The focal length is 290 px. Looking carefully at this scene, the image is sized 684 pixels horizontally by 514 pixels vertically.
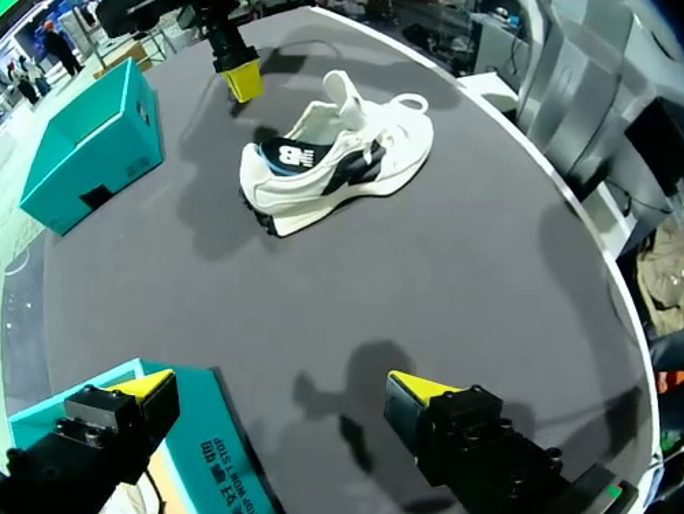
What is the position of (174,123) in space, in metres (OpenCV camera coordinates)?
(-0.349, -0.298, 0.501)

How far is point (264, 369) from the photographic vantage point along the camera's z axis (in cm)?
30.4

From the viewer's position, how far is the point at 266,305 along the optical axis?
1.100 ft

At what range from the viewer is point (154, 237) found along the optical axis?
0.38m

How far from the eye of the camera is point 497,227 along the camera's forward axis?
37.0cm

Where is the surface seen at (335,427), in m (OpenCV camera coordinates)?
(-0.002, 0.184, 0.277)

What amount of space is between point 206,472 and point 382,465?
187mm

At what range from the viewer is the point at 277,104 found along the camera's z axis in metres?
0.49

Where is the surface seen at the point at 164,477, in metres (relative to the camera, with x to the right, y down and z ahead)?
(-0.213, 0.282, 0.234)

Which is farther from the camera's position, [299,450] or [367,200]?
[367,200]

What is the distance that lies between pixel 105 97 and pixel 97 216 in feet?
1.31

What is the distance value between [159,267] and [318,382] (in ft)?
0.92

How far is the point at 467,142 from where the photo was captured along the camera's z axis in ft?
1.44

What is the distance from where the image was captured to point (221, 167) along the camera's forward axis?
431 mm

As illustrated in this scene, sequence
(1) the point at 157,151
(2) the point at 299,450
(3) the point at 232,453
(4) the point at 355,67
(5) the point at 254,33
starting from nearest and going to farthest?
(3) the point at 232,453, (2) the point at 299,450, (1) the point at 157,151, (4) the point at 355,67, (5) the point at 254,33

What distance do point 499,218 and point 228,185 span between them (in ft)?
1.34

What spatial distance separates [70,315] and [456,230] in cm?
64.0

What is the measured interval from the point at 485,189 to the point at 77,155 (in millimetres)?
669

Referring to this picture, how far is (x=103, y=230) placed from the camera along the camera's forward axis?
0.40 metres

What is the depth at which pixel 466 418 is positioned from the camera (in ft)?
0.22

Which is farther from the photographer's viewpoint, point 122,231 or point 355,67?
point 355,67

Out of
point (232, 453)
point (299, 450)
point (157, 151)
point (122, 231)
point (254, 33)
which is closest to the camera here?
point (232, 453)

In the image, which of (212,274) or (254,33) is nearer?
(212,274)
